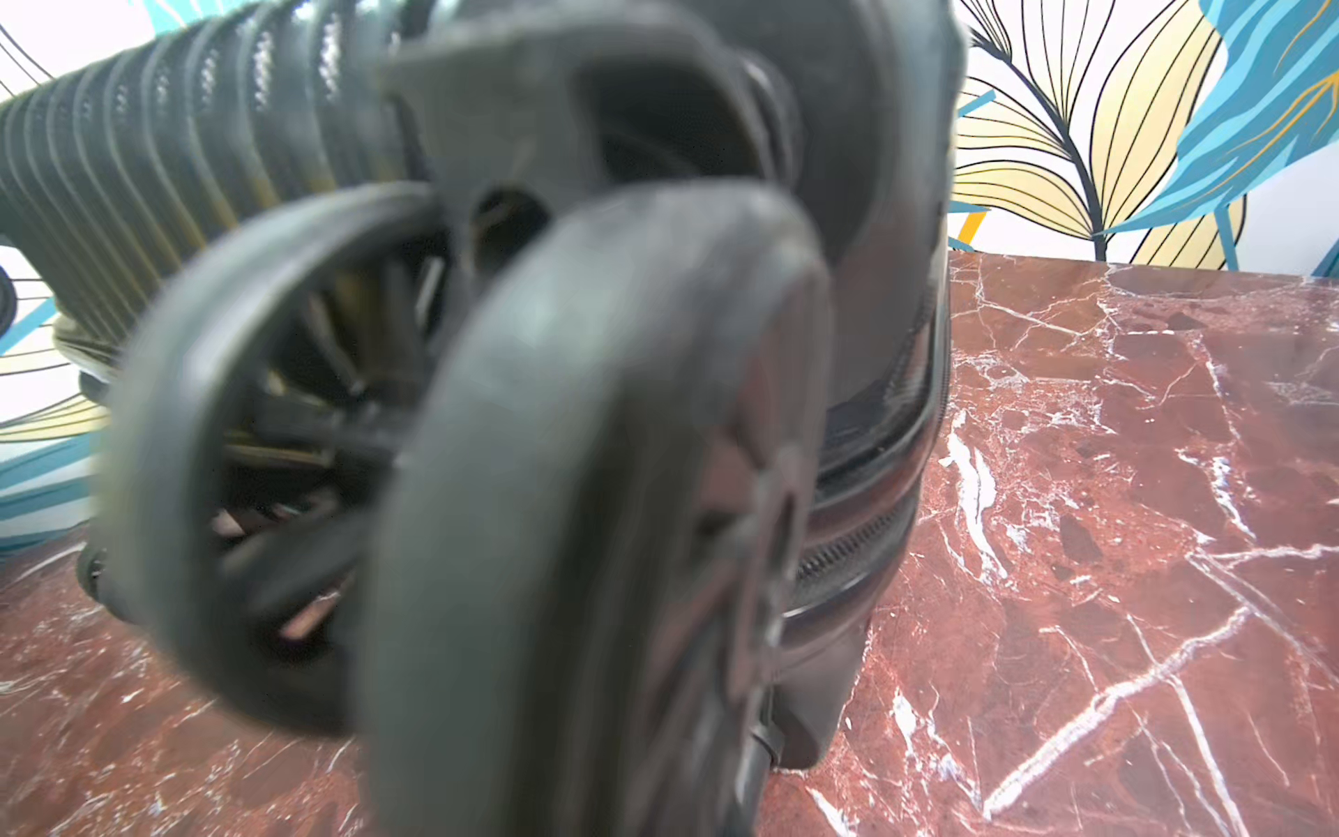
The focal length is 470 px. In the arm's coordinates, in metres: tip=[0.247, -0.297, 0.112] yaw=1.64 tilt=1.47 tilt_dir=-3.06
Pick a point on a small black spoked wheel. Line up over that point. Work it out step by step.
Small black spoked wheel: at (644, 658)
Where the gripper would land: below the picture
Offset right in the picture ~ 0.004 m
Offset up in the picture ~ -0.027 m (as if seen from straight overhead; perspective puts the point's pixel above the landing spot)
Picture right, in the arm's axes = (cos(yaw), sin(yaw)) = (cos(1.64), sin(1.64)) = (-0.069, 0.998)
Picture up, in the arm's axes = (-sin(yaw), cos(yaw)) = (-0.998, -0.069)
Move = offset right * picture right + offset up * picture up = 0.004 * (-0.069, 0.998) + (-0.027) * (-0.998, -0.069) = (0.027, 0.006) m
Goal = tip + move = (0.247, -0.297) + (0.027, 0.006) = (0.274, -0.291) m
Length of the move = sqrt(0.027**2 + 0.006**2) = 0.028 m
Already lined up (within 0.02 m)? 0.028 >= 0.02, so no
